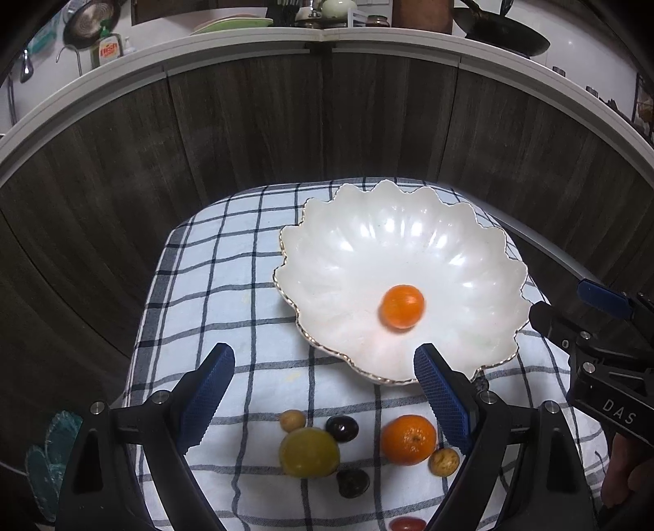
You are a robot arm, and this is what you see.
Operator: Quick one: is the blurred small orange fruit at 403,307 under 20 mm wide? (Y/N)
Robot: N
Operator: The blue-and-white checked cloth at 213,282 and the small brown-yellow fruit at 444,462: which is further from the camera?
Robot: The blue-and-white checked cloth, it's more distant.
Operator: What's the depth to the yellow-green round fruit at 310,452 (mm)?
Robot: The camera is 147 mm from the yellow-green round fruit at 310,452.
Operator: Given the blurred small orange fruit at 403,307 and the small tan round fruit at 292,421, return the one farther from the camera.
Robot: Looks like the blurred small orange fruit.
